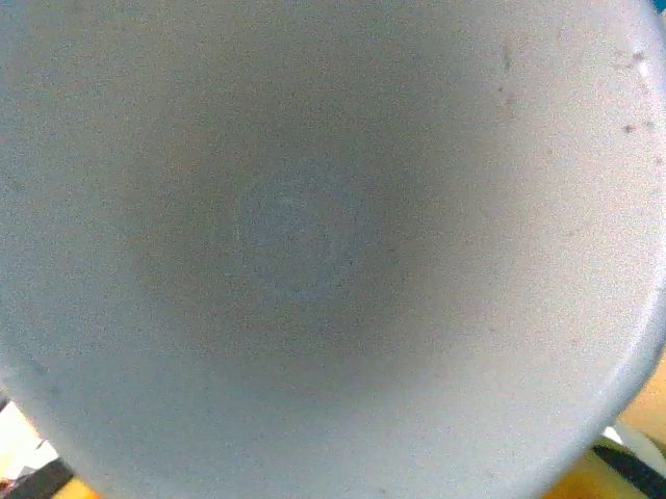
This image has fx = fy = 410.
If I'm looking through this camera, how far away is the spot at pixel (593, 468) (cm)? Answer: About 5.6 cm
